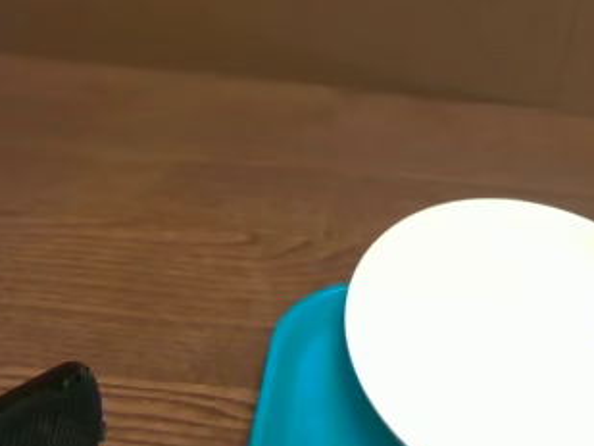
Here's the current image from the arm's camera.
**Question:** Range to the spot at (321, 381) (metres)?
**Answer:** 0.308 metres

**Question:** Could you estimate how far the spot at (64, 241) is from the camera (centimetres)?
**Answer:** 39.9 centimetres

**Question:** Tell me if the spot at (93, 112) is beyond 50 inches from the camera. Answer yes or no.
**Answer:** no

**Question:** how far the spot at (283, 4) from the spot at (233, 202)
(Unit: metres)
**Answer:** 0.231 metres

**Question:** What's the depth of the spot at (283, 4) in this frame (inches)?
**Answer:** 22.4 inches

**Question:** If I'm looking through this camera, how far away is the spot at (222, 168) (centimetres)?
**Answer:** 47.1 centimetres

